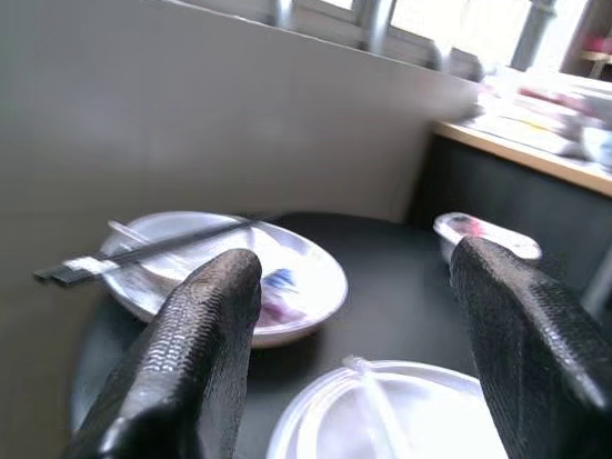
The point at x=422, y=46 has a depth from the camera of 38 inches.
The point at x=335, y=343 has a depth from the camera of 15 inches.
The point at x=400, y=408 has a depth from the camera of 11 inches.
